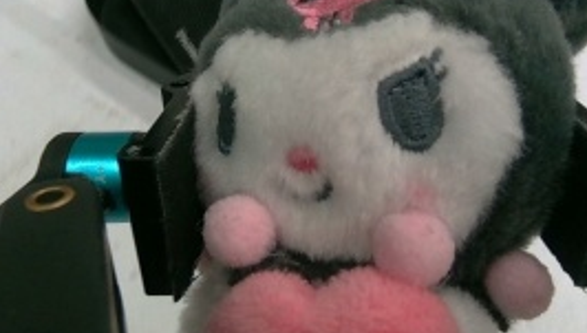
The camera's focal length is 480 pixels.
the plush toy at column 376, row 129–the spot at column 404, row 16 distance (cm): 1.8
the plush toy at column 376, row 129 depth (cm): 7.0
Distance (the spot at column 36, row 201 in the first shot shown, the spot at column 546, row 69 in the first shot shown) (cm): 7.8
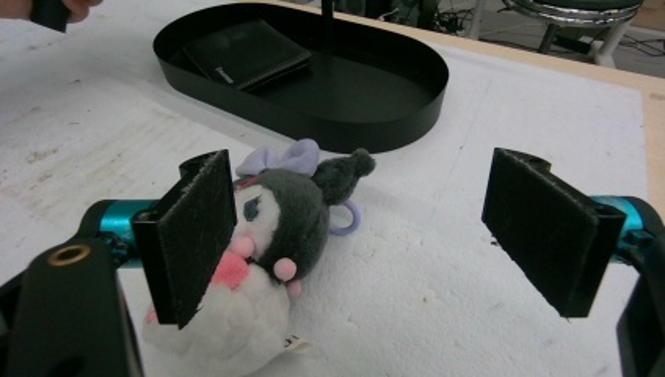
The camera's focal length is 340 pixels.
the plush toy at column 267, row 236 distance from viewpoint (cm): 15.2
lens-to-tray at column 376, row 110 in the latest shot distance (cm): 29.6
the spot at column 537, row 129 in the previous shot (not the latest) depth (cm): 7.3
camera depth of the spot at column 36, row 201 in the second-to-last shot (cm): 7.2
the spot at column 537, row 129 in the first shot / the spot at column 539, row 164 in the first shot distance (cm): 0.6
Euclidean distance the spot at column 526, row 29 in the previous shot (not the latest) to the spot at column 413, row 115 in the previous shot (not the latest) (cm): 2.2
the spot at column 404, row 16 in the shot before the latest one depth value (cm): 7.1
